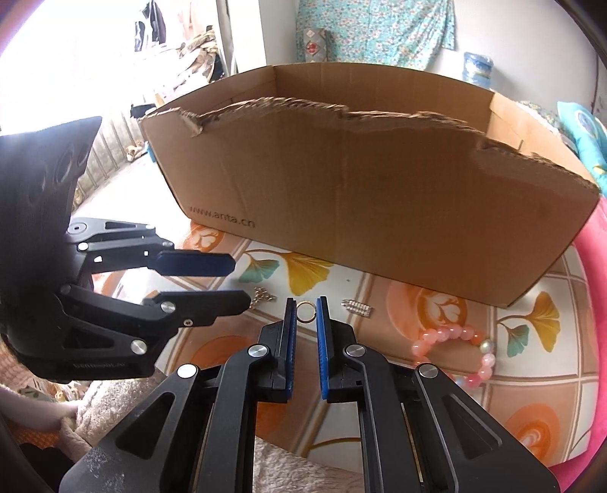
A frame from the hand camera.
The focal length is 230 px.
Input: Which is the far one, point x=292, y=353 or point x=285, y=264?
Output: point x=285, y=264
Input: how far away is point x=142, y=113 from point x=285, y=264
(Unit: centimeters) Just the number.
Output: 197.6
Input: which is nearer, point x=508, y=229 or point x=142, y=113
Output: point x=508, y=229
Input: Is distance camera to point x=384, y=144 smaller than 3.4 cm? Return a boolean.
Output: false
